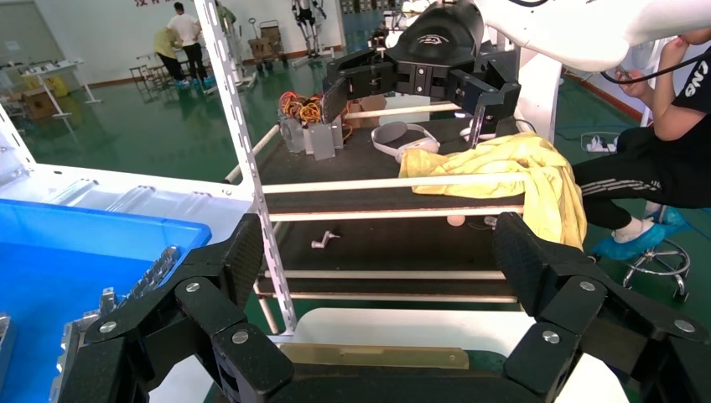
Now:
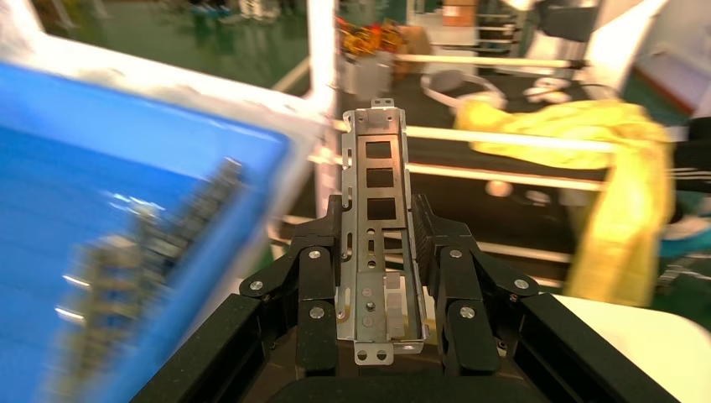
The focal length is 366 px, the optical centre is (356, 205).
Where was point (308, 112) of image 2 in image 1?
[241, 194]
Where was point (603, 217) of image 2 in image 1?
hidden
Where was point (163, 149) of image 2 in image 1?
[123, 243]
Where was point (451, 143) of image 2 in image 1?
[392, 190]
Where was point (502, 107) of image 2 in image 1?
[436, 150]
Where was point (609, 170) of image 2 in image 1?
[525, 195]
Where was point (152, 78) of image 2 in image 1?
[119, 184]
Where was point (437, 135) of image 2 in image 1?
[377, 185]
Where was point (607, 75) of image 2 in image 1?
[541, 104]
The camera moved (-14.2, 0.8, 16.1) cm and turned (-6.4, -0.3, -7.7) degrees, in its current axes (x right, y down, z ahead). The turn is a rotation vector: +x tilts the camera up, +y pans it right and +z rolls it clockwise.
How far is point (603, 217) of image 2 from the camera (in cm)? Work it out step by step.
Match in image 1: hidden, so can't triangulate
Depth by eye ~ 103.4 cm
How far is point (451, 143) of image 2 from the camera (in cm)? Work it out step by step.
Match in image 1: (392, 190)
Lens distortion: small
With the camera's turn undone = (392, 190) rotated by (6.4, 0.3, 7.7) degrees = (399, 154)
Parallax in x = 399 - 451 = -52 px
Pixels from centre = 399 - 356 = 43 px
Depth = (focal length * move right - pixels from centre * move ahead) / parallax = (366 * (-14.2) - 43 * 16.1) / (-52) = (-5197.2 - 692.3) / (-52) = -5889.5 / (-52) = 113.3 cm
